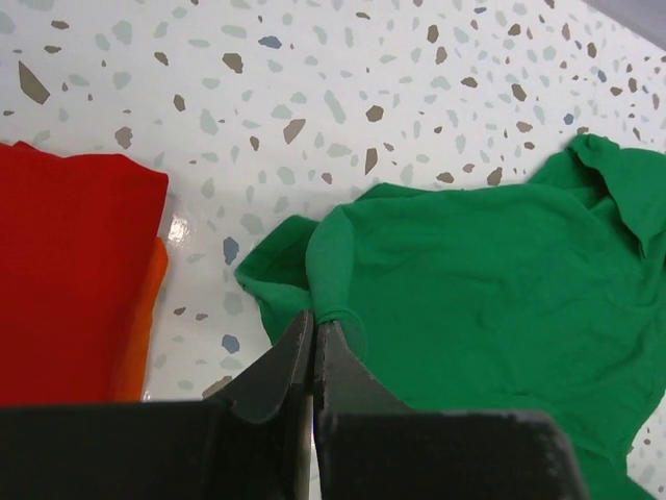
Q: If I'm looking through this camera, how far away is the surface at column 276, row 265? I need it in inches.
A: About 12.7 in
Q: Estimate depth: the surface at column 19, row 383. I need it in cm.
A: About 23.1 cm
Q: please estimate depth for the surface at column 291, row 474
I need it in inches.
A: About 2.5 in
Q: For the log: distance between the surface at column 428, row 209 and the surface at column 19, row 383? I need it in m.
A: About 0.316 m
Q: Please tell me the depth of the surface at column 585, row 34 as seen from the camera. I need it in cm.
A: About 47.0 cm
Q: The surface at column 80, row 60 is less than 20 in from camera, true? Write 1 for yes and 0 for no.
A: 1
